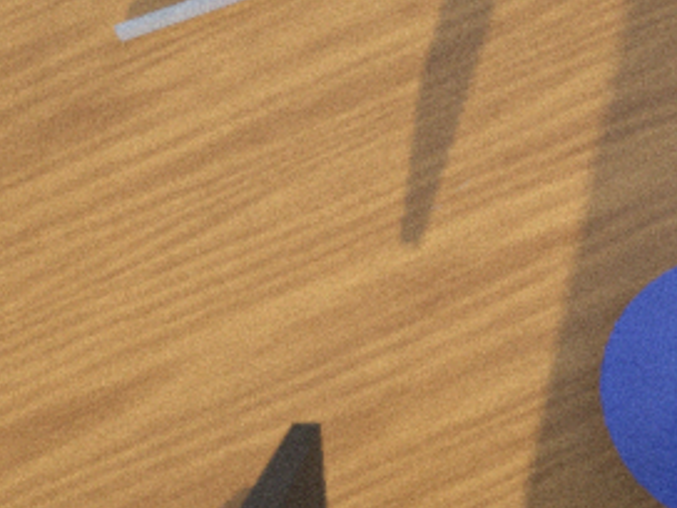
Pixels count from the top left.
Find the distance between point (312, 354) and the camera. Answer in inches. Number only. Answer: 7.4
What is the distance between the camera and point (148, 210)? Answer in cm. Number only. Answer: 20.3
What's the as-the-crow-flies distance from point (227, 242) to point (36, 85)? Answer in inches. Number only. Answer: 2.5
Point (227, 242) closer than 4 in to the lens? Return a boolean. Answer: False
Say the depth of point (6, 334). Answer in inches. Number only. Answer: 8.2
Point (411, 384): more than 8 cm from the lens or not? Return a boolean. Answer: True
